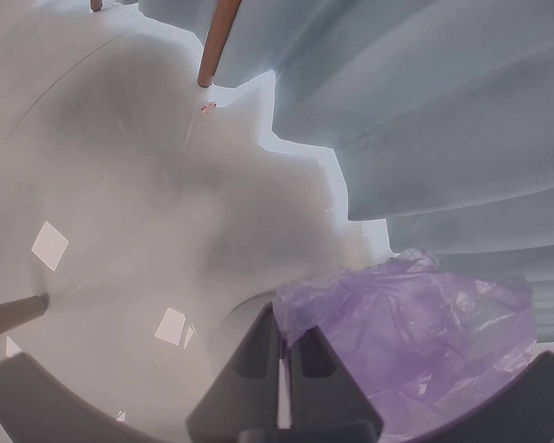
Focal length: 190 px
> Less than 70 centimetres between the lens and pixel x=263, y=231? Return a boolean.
true
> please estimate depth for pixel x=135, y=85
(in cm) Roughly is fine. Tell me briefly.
The z-distance from the camera to pixel x=135, y=85 is 21 centimetres.
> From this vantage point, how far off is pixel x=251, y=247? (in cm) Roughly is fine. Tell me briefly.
The estimated depth of pixel x=251, y=247 from the camera is 30 centimetres.
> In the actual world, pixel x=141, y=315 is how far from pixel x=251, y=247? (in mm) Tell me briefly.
The vector from pixel x=141, y=315 to pixel x=251, y=247 has a length of 186 millimetres.
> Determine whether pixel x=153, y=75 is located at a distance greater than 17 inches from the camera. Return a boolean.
false
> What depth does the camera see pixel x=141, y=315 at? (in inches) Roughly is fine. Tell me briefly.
Pixel x=141, y=315 is at a depth of 8 inches.
